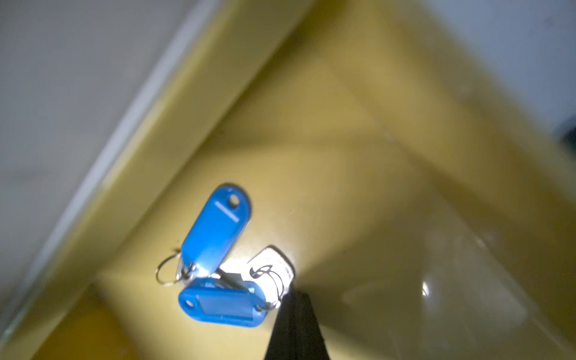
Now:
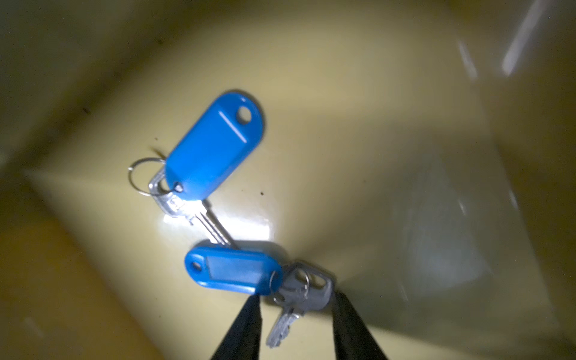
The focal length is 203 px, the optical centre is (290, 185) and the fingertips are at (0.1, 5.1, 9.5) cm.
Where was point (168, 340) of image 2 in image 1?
out of view
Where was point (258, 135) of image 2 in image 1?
[247, 213]
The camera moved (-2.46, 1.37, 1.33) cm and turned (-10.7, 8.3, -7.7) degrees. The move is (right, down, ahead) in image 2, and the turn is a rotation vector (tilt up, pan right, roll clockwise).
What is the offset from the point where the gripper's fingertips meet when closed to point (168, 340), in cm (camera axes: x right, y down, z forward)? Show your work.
Same point in image 1: out of view, so can't triangulate
Estimated depth: about 12.4 cm
Right of the camera: about -7.5 cm
Down from the camera: about 8.9 cm
From the fingertips = (right, down, depth) - fingertips = (-7.5, 8.9, 12.4) - (0.1, 5.1, 9.5) = (-7.6, 3.8, 2.9) cm
If I closed now, would that point be between the fingertips? no
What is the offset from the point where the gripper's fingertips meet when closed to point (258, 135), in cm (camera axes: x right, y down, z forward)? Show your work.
Same point in image 1: (247, 213)
Lens distortion: small
Without the rotation = (247, 213) rotated by (10.7, -8.3, 7.7) degrees = (214, 167)
Parallax in x = 214 - 258 = -44 px
Pixels from centre = 214 - 290 = -76 px
Depth = (focal length * move right - pixels from centre * move ahead) / parallax = (203 * (-2.46) - (-76) * 1.33) / (-44) = (-499.38 - (-101.08)) / (-44) = -398.3 / (-44) = 9.1 cm
Right of the camera = (x - centre x) * depth / focal length = (258 - 290) * 9.1 / 203 = -1.4 cm
Down from the camera = (y - centre y) * depth / focal length = (135 - 185) * 9.1 / 203 = -2.2 cm
From the fingertips = (right, down, depth) - fingertips = (-1.4, -2.2, 9.1) - (0.1, 5.1, 9.5) = (-1.5, -7.3, -0.4) cm
If I closed now, would that point be between the fingertips? no
